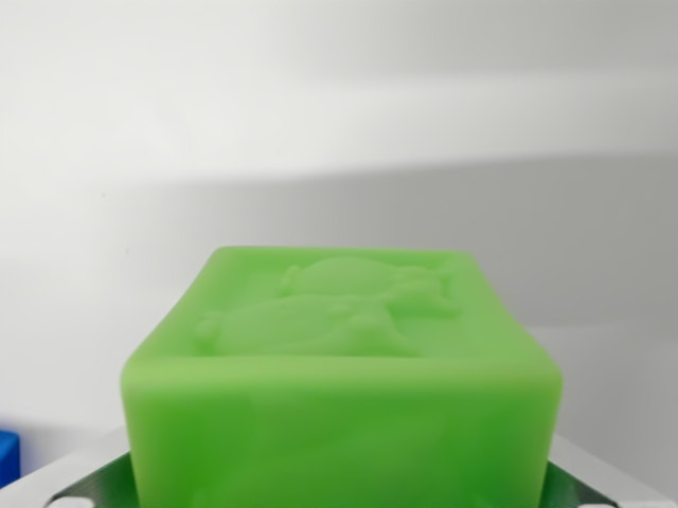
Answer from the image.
which of the point at (x=407, y=490) and the point at (x=340, y=188) does the camera see from farther away
Tell me briefly.
Answer:
The point at (x=340, y=188) is farther.
depth from camera for the point at (x=155, y=127)
Report lengths in centimeters. Tell me briefly.
Answer:
Depth: 17.2 cm.
Any idea how far the point at (x=155, y=127) is from the point at (x=645, y=294)? Report lengths in centimeters. Tell me briefly.
Answer:
That's roughly 17.2 cm.
If I'm looking through this camera, how far away is the point at (x=39, y=50)? Report lengths in centimeters. Tell me briefly.
Answer:
16.5 cm from the camera.
